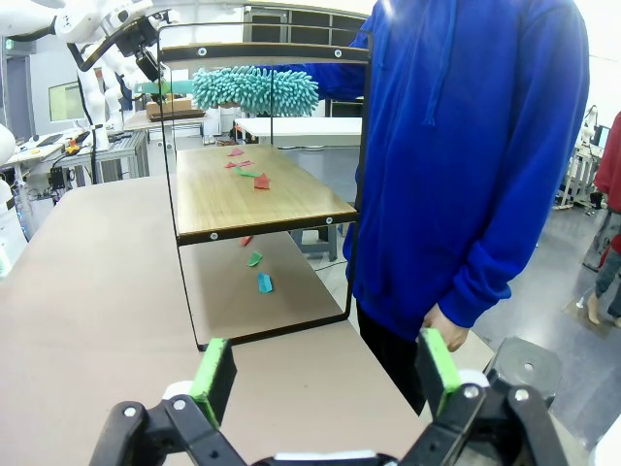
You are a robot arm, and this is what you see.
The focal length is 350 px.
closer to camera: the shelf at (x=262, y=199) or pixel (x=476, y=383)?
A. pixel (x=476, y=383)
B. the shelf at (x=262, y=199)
A. pixel (x=476, y=383)
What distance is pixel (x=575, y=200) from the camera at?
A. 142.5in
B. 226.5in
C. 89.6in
A. 142.5in
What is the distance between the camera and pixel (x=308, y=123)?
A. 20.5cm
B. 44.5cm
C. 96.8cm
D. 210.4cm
D. 210.4cm
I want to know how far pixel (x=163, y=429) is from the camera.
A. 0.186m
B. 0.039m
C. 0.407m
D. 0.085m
D. 0.085m
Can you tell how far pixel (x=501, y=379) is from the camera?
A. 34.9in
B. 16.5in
A. 34.9in
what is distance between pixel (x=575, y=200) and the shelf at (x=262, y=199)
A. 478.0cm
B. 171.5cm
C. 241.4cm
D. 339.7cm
A. 478.0cm
